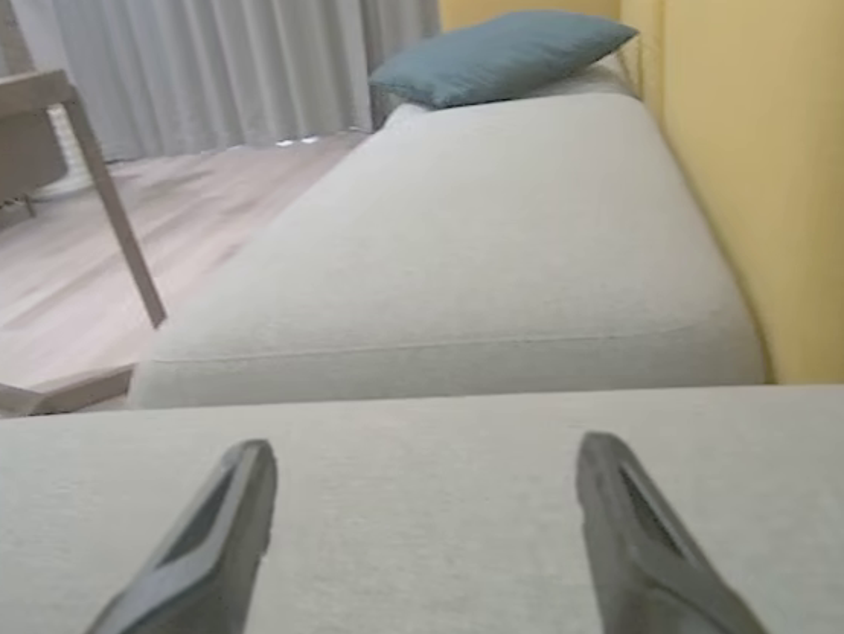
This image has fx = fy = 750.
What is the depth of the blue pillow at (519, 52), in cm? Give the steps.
True size ≈ 51.2 cm
Edges: (393, 92), (616, 22)
Apparent size = √((616 - 393)² + (92 - 22)²) = 234 px
Depth = focal length × true size / apparent size = 750 × 51.2 / 234 = 164.1 cm
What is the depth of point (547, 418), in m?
0.404
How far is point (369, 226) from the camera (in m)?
0.813
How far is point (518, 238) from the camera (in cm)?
72.1
